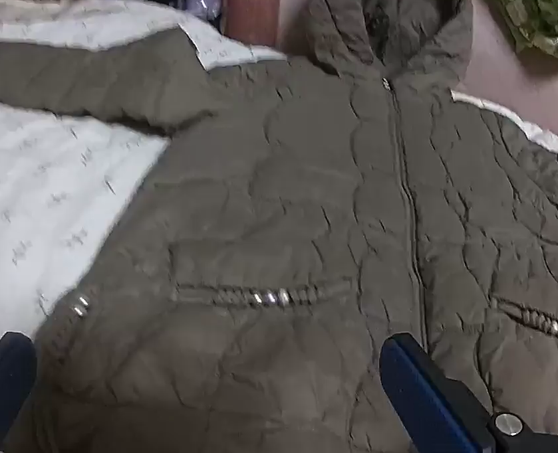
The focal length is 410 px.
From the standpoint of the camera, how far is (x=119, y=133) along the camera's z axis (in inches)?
16.92

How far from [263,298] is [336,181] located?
15.5 cm

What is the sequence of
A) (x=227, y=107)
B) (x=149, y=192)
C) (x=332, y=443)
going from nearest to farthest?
(x=332, y=443)
(x=149, y=192)
(x=227, y=107)

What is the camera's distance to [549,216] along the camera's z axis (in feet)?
1.365

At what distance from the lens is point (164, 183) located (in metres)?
0.350

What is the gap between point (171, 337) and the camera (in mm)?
251

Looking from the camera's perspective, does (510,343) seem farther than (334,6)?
No

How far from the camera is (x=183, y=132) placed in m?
0.416

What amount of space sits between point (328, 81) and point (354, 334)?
1.261ft

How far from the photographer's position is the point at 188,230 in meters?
0.314

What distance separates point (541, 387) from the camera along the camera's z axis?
24.2cm

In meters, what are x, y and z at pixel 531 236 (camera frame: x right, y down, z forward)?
(0.274, 0.012, 0.381)

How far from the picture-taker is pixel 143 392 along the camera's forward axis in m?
0.220

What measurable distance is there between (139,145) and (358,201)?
238mm

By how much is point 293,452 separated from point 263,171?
251 millimetres

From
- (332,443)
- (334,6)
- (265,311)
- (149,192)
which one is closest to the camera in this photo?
(332,443)

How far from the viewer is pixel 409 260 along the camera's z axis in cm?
34.2

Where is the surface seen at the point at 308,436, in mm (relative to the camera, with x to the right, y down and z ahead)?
(21, 122, 218)

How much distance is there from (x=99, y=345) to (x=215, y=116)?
0.281 m

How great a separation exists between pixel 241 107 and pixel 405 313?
0.294 metres

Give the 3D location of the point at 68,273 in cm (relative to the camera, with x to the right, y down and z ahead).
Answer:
(-16.7, 3.9, 29.5)

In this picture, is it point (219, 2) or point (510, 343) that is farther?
point (219, 2)

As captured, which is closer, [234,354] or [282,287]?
[234,354]
